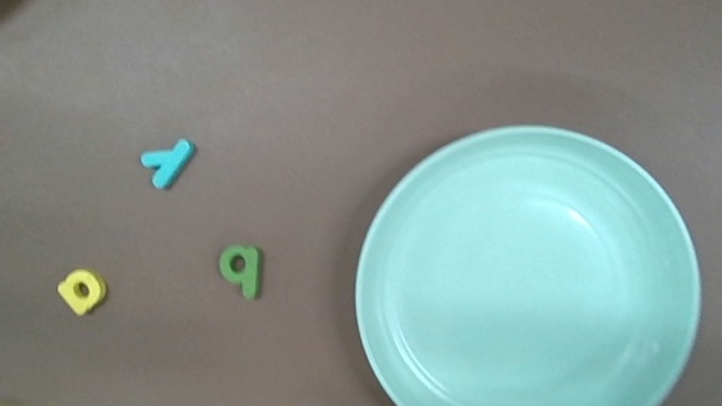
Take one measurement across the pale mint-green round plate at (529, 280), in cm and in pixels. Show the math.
Actual size ~ 19.8 cm
Edges: (358, 281), (697, 305)
Apparent size = sqrt((697 - 358)**2 + (305 - 281)**2) = 340 px
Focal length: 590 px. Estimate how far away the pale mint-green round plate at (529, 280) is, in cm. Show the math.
Distance = focal length * actual size / apparent size = 590 * 19.8 / 340 = 34.4 cm
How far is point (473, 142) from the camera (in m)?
0.348
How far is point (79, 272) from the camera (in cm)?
37.9
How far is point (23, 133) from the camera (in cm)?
38.3
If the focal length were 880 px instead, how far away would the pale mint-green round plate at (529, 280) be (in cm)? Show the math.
Distance = focal length * actual size / apparent size = 880 * 19.8 / 340 = 51.2 cm
